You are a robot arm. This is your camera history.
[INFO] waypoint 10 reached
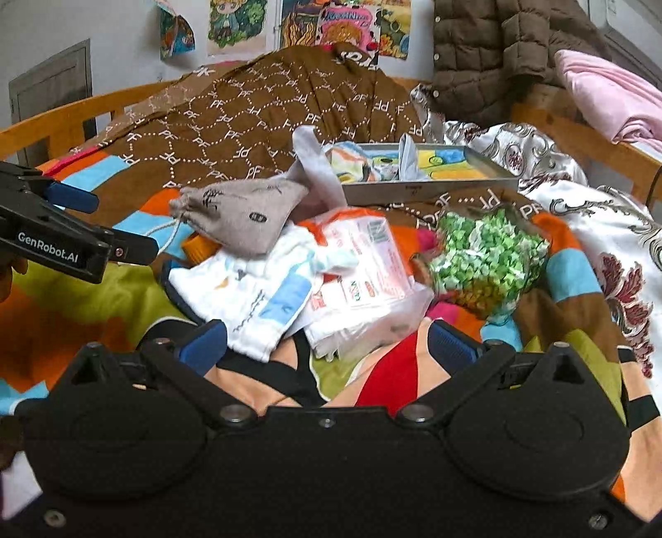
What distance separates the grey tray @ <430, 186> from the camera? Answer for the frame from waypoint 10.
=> About 47.3 cm.
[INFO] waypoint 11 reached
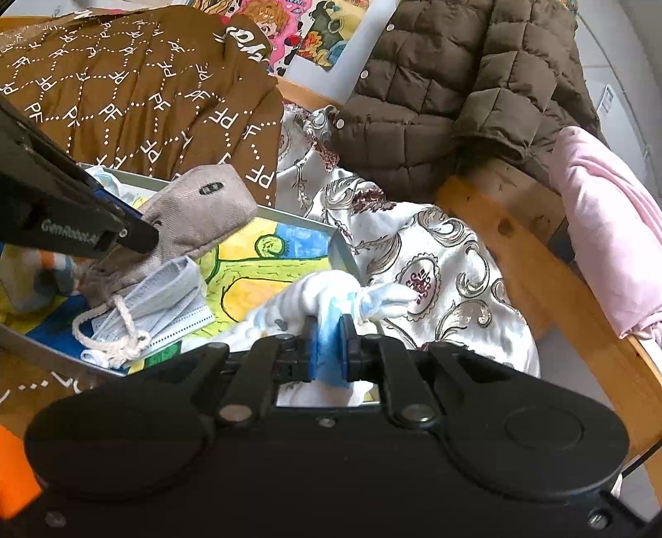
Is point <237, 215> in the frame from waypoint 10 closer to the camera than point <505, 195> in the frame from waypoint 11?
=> Yep.
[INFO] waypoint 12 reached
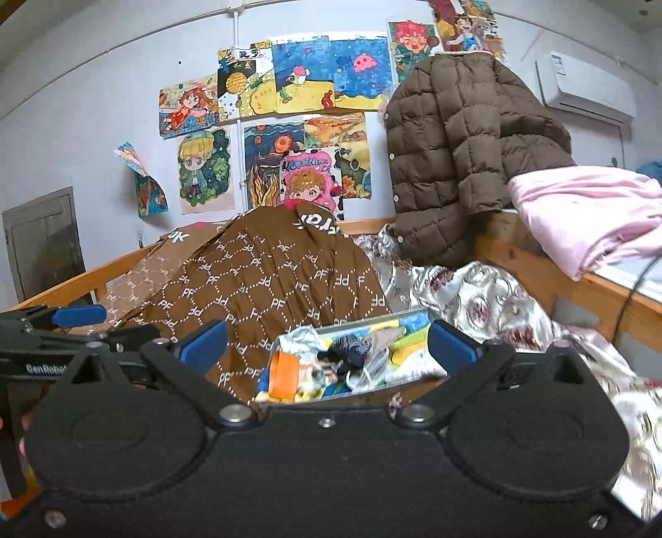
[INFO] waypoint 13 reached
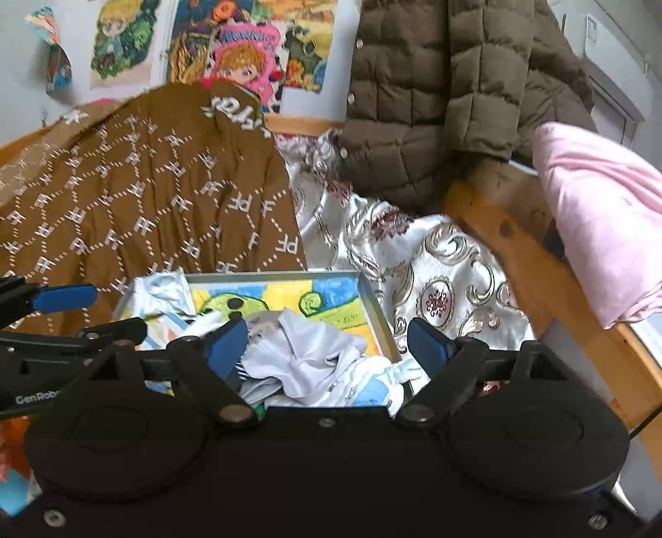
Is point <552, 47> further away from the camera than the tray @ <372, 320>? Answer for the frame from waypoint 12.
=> Yep.
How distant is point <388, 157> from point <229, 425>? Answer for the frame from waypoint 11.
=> About 56.1 cm.
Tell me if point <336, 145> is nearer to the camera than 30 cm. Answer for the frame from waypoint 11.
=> Nope.
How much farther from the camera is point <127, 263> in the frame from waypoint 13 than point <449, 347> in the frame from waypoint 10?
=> 32.7 cm.
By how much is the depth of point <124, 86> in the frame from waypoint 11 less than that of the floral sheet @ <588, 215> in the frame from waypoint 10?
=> 6.7 cm.
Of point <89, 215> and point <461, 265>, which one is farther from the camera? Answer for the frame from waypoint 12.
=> Point <89, 215>.
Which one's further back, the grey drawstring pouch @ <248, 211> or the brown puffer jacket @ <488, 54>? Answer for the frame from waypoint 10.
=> The brown puffer jacket.
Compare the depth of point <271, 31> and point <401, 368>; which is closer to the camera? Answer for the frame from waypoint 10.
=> Point <401, 368>.
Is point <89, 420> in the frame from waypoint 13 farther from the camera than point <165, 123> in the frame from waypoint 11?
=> Nope.
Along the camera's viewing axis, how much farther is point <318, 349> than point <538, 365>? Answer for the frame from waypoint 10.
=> About 16.9 cm.
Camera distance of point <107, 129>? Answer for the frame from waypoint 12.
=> About 112.7 cm.
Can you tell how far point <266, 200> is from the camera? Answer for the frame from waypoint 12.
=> About 125.2 cm.
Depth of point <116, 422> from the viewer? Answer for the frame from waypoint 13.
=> About 4.6 cm.
